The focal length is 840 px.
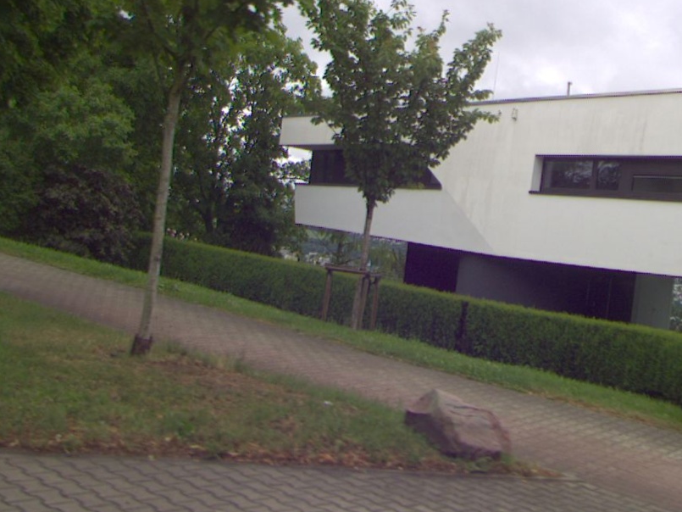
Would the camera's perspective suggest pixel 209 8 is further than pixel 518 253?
No

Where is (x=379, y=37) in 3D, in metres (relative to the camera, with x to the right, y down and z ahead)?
(0.65, -3.38, 13.37)

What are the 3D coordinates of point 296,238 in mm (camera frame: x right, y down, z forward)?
(-2475, -1003, 49280)

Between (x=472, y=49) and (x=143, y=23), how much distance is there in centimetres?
801

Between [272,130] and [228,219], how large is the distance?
5.30 metres

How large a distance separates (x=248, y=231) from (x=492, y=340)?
88.5 ft

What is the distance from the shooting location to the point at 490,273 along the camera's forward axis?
1001 inches

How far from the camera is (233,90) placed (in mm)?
43950

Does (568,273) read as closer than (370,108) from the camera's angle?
No

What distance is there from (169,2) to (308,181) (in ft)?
116

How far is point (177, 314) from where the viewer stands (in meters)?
12.3

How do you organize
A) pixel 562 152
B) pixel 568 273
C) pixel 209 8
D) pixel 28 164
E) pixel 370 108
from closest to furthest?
pixel 209 8 → pixel 370 108 → pixel 562 152 → pixel 568 273 → pixel 28 164

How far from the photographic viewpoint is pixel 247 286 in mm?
26031

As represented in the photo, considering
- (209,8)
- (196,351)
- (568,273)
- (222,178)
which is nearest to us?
(209,8)

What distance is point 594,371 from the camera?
48.4ft

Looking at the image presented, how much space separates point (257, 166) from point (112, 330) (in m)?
32.7

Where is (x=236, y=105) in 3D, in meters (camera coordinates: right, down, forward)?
(-5.20, -7.44, 43.50)

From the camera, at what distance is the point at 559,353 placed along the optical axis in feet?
51.1

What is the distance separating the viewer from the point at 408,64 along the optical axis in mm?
12974

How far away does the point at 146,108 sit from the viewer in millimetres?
36188

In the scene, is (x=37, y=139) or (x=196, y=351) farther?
(x=37, y=139)

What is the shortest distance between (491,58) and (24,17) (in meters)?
7.42

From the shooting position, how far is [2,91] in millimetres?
10800
